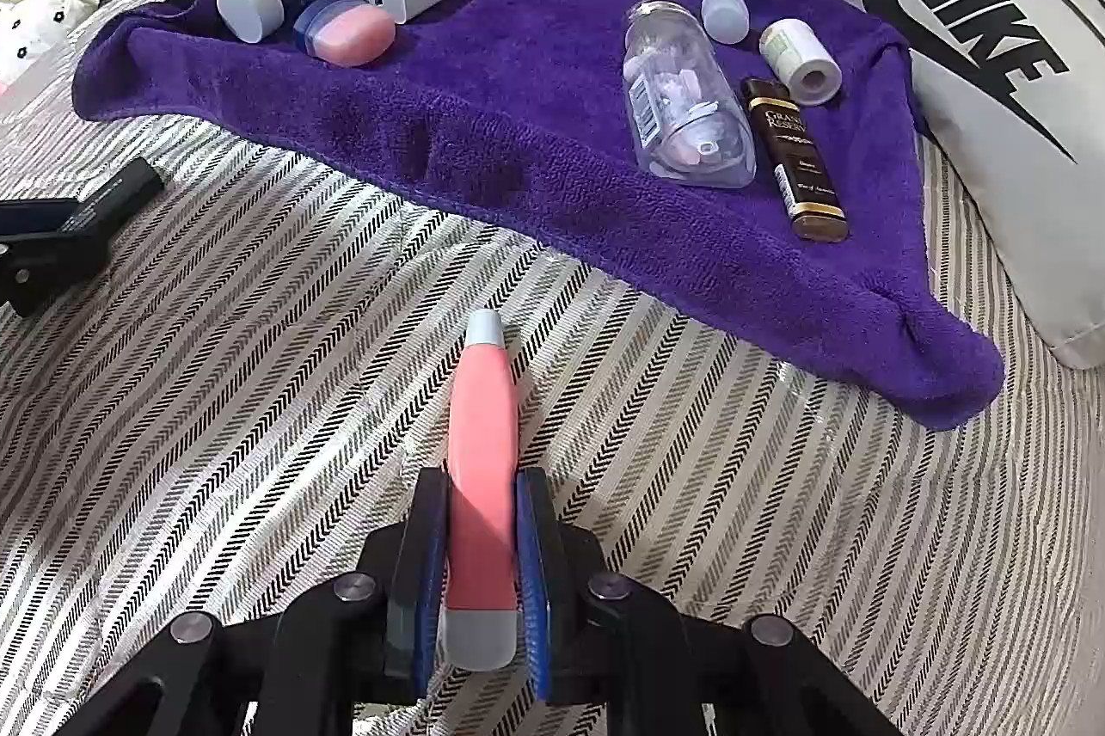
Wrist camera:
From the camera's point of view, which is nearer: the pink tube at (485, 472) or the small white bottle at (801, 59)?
the pink tube
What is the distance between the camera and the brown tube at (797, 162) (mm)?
approximately 154 mm
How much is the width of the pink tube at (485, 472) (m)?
approximately 0.014 m
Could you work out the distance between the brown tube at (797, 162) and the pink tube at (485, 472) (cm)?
approximately 14.9 cm
